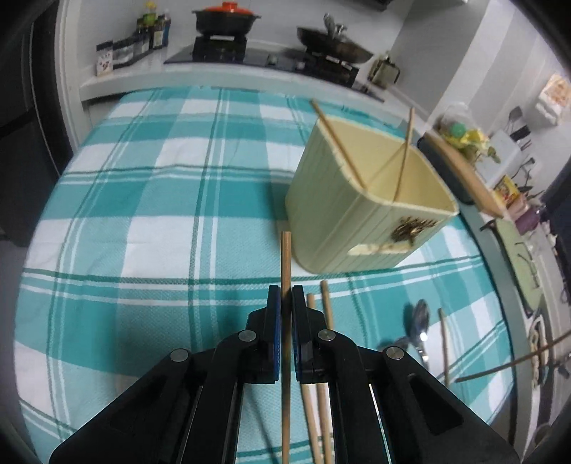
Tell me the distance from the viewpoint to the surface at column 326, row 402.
~165 mm.

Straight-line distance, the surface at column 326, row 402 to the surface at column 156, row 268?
~215 mm.

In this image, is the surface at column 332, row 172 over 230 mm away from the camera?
No.

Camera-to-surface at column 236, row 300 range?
~205 mm.

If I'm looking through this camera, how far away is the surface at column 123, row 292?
~173 mm.

